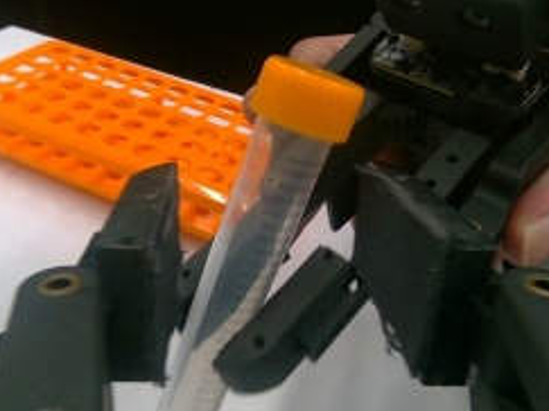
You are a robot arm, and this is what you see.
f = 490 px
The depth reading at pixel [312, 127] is 3.8 inches.
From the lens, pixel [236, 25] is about 41.7 inches away.
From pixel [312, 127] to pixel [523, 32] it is 2.6 inches.
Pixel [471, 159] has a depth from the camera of 5.3 inches.
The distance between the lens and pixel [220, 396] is 4.9 inches.
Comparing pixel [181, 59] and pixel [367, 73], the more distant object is pixel [181, 59].
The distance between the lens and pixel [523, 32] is 5.0 inches.
